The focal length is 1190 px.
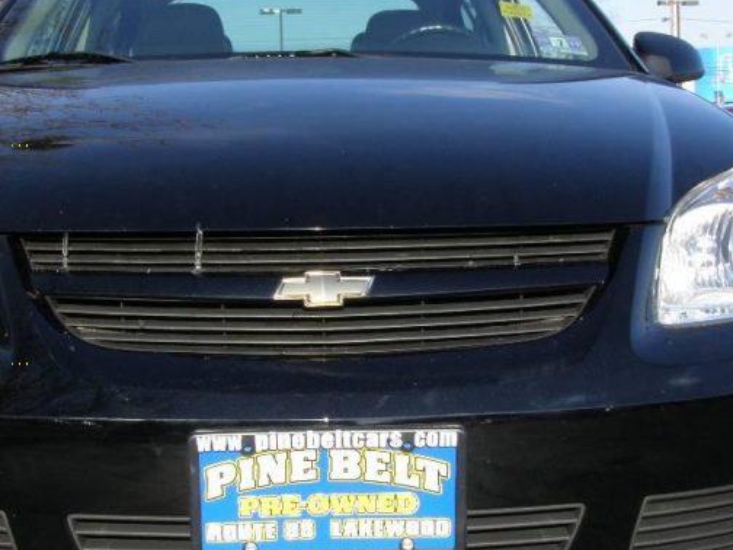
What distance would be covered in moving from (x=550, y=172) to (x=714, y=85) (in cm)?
6357

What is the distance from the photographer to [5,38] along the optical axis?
120 inches

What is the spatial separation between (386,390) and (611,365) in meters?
0.35

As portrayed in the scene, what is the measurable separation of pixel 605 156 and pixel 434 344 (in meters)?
0.50

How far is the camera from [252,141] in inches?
80.1

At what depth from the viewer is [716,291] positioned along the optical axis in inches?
77.4

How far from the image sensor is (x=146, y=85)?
2.46m

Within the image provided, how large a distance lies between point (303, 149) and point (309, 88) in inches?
15.7

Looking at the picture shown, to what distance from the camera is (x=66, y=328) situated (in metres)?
1.82

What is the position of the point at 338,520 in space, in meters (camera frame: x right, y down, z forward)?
(-0.04, 0.36, 1.73)

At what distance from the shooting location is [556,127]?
85.6 inches

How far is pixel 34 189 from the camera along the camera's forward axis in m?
1.91

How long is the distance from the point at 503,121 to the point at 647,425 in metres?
0.66

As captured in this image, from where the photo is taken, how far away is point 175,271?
184 cm

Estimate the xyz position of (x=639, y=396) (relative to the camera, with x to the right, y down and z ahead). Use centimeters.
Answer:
(40, 18, 178)

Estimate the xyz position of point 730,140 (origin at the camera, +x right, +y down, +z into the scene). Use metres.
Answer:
(0.66, -0.24, 2.19)

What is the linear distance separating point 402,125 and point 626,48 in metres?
1.14

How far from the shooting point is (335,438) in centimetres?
170
